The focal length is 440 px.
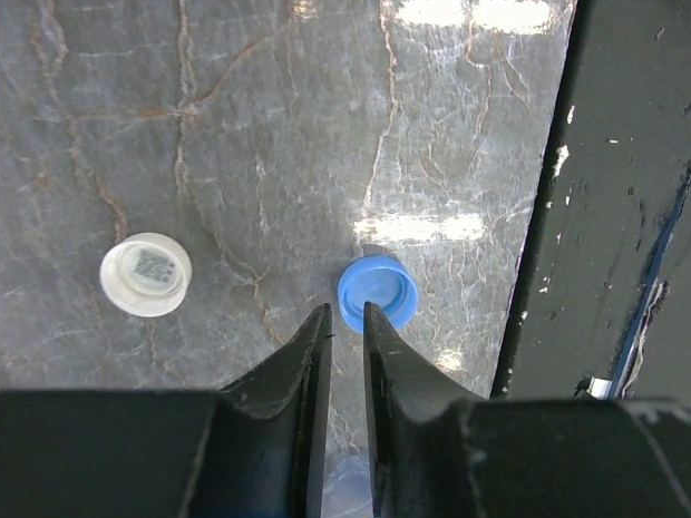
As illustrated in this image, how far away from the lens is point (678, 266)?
19.8 centimetres

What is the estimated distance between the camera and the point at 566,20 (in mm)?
155

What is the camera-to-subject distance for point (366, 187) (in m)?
0.171

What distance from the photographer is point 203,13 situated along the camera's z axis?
141 millimetres

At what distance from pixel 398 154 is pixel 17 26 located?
13.1 cm

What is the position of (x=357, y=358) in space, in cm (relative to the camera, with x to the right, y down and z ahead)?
(0.5, 4.6, 20.2)

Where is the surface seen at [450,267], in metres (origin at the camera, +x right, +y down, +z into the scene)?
(0.046, 0.004, 0.189)

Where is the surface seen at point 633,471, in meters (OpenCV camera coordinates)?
(0.020, 0.015, 0.030)

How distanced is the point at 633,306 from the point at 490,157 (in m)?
0.110

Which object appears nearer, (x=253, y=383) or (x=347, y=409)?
(x=253, y=383)

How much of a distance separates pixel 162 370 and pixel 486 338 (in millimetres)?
148

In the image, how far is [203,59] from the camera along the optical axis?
5.77 inches

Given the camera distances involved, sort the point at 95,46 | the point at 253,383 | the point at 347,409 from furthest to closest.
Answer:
the point at 347,409
the point at 95,46
the point at 253,383

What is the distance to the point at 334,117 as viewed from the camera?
159 millimetres

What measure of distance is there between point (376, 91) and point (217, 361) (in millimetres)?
130

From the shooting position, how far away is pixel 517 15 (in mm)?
152

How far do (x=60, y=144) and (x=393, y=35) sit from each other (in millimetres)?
122

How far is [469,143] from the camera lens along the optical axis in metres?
0.169

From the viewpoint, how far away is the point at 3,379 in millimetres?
184

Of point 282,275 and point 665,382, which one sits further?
point 665,382

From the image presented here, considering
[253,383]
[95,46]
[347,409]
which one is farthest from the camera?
[347,409]

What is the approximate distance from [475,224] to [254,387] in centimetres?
13.0

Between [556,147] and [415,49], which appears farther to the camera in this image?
[556,147]
